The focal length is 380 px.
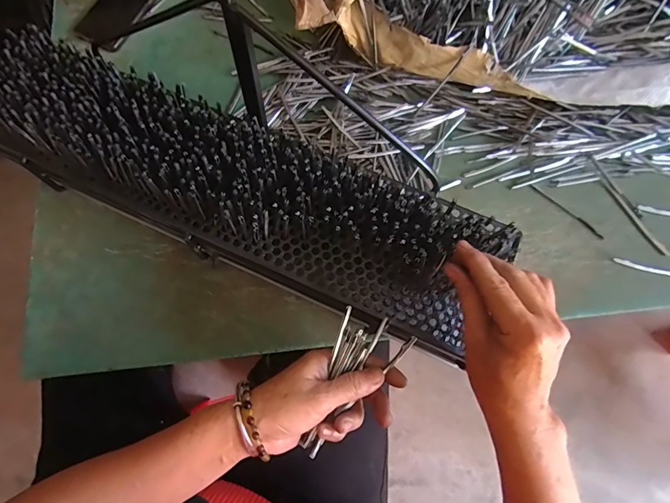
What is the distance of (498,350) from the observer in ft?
0.92

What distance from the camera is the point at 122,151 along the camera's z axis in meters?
0.35

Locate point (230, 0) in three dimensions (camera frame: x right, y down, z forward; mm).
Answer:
(-78, -186, 276)

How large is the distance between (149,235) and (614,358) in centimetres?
116.1

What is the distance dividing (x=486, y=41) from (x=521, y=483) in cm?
47.3

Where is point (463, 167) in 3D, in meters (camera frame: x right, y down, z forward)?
(0.163, -0.109, 0.514)

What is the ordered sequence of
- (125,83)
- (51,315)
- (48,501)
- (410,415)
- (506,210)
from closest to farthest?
(48,501), (125,83), (51,315), (506,210), (410,415)

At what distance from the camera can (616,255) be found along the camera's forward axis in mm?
493

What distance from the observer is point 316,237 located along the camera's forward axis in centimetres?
37.8

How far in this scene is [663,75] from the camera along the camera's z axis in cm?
53.6

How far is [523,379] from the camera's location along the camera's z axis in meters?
0.27

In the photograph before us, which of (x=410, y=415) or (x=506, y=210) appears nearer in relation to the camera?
(x=506, y=210)

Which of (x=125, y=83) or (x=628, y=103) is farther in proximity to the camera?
(x=628, y=103)

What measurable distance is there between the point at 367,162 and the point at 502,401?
31.7 cm

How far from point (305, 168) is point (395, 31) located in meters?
0.26

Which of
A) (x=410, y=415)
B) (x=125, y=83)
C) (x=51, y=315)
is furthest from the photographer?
(x=410, y=415)

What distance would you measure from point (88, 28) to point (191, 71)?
165mm

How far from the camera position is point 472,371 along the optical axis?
30.3cm

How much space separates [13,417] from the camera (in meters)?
0.99

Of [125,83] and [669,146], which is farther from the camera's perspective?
[669,146]

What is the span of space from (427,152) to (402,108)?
0.07 meters

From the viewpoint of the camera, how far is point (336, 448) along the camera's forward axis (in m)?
0.43

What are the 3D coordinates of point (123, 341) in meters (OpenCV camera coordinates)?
(-0.249, 0.105, 0.421)
